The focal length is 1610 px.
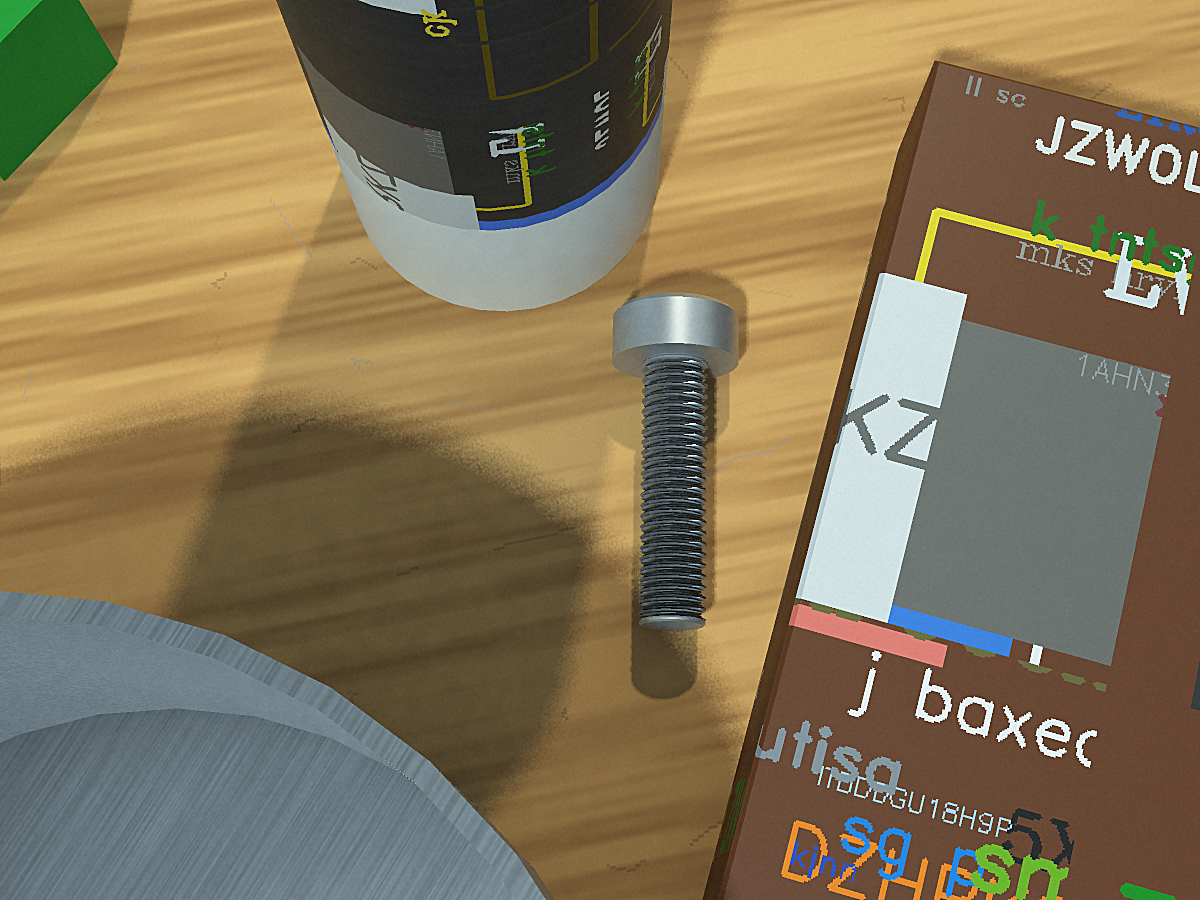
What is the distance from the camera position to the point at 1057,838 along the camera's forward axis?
0.797ft

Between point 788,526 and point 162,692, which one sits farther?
point 788,526

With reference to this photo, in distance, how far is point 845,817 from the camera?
0.800 feet

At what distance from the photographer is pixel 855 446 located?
259 millimetres

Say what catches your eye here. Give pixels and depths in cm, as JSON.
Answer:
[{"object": "bolt", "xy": [673, 392], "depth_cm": 28.4}]

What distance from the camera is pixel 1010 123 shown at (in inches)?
10.74

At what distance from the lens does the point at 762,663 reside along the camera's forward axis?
288 millimetres

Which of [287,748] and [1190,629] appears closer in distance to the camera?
[1190,629]

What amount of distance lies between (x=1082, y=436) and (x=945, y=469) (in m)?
0.023

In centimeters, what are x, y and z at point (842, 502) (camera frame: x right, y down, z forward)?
(3.9, 0.8, 25.6)

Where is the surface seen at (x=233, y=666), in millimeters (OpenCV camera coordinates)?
(-44, 26, 193)

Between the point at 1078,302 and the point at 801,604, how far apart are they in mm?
69

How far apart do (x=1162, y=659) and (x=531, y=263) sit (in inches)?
4.87

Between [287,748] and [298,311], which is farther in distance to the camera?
[298,311]

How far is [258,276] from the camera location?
12.08 inches

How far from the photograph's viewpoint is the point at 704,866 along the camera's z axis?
279 mm

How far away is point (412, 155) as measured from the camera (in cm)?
24.2

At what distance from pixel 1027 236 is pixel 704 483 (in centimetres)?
6.9
